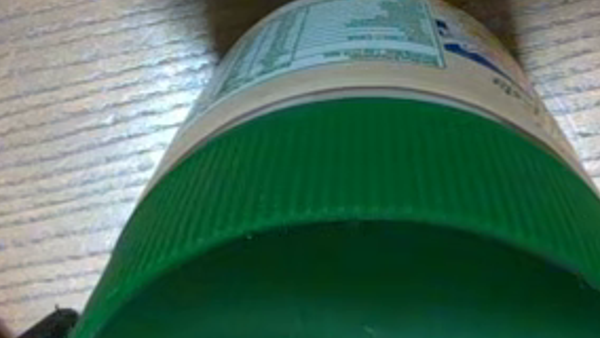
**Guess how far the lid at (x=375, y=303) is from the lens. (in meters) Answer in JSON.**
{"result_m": 0.072}

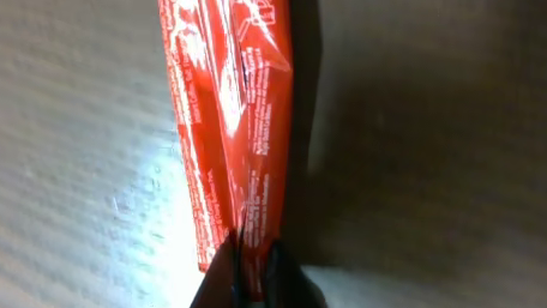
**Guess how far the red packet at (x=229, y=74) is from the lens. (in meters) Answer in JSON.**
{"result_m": 0.085}

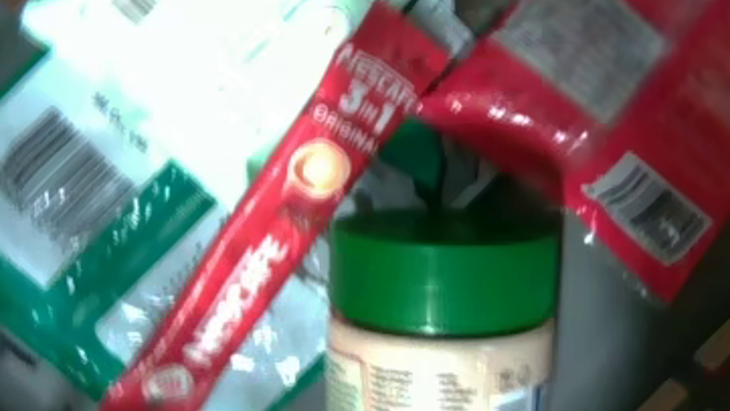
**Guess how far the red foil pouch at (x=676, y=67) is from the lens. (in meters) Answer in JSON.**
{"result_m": 0.192}

